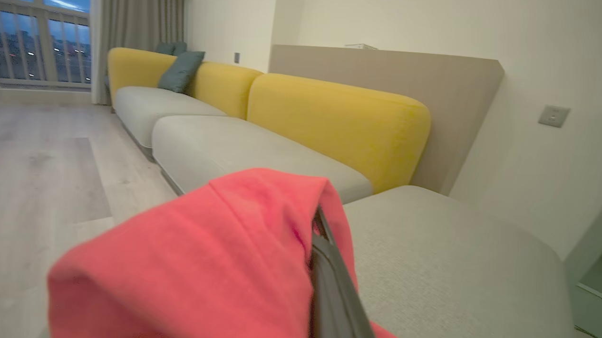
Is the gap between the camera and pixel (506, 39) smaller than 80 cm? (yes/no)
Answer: No
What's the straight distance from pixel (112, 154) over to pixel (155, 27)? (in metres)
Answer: approx 2.32 m
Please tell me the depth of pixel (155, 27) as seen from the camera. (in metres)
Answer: It's roughly 3.02 m from the lens.
